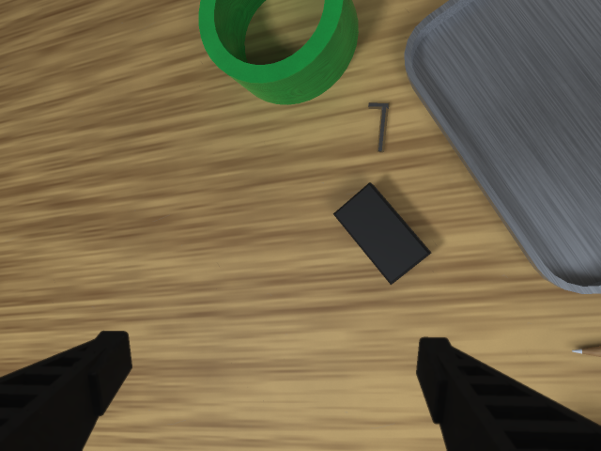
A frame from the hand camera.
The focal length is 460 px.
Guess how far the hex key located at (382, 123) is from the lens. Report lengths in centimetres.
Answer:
31.1 centimetres.
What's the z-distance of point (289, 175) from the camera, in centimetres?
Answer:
33.5 centimetres.
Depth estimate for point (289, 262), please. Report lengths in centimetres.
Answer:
33.2 centimetres.
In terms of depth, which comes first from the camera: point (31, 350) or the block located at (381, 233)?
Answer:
The block located at (381, 233).
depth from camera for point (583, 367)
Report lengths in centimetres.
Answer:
27.3 centimetres.
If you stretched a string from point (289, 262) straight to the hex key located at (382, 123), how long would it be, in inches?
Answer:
4.6 inches.
